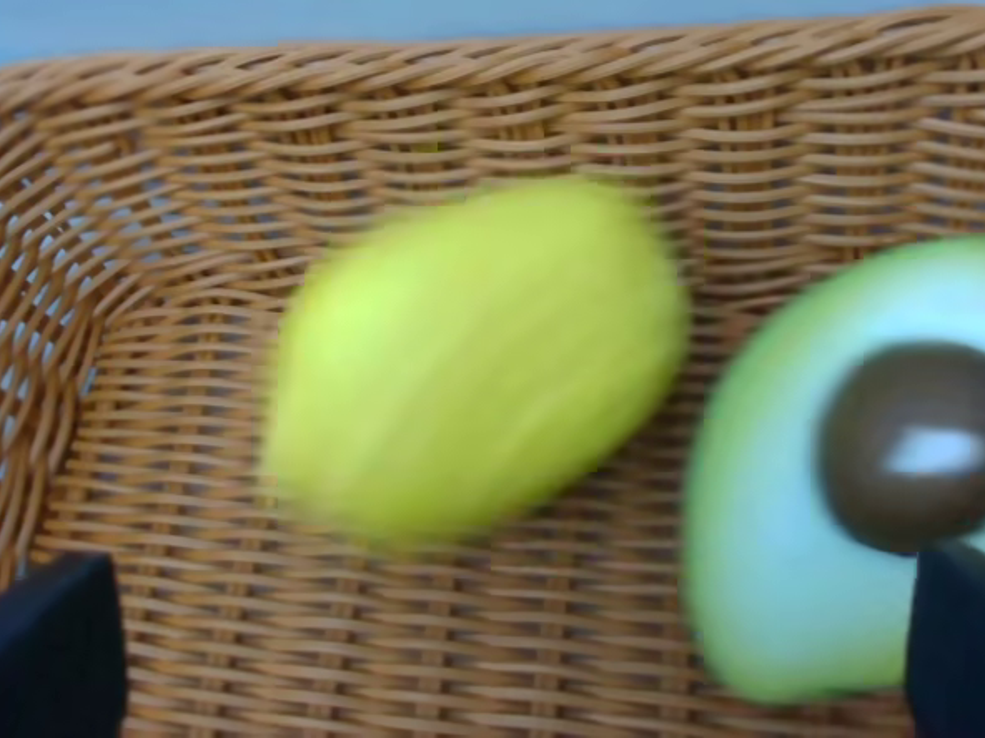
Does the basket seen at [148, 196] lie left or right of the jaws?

left

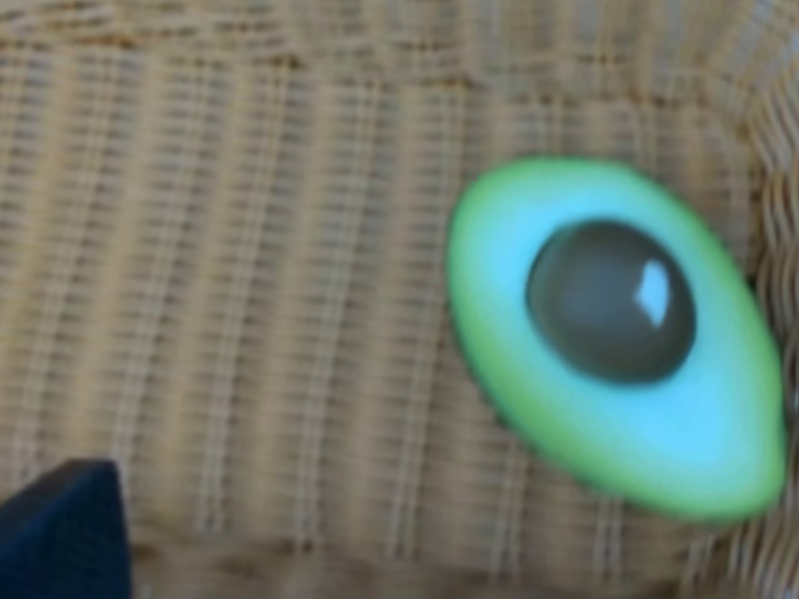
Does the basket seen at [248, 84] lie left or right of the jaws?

left

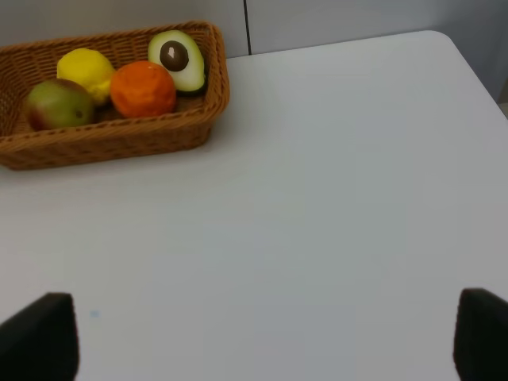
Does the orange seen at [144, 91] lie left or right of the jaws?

left

